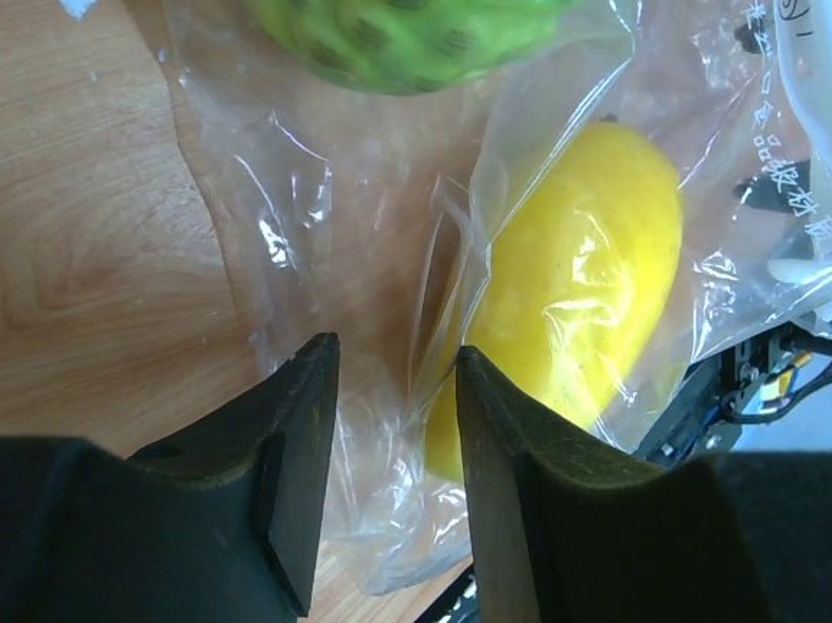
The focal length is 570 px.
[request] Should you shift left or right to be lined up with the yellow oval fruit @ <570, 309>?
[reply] Right, I think.
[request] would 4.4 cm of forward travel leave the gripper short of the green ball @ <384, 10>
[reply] nope
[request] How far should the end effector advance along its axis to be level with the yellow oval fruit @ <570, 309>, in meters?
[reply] About 0.011 m.
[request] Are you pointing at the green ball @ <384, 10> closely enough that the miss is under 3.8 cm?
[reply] nope
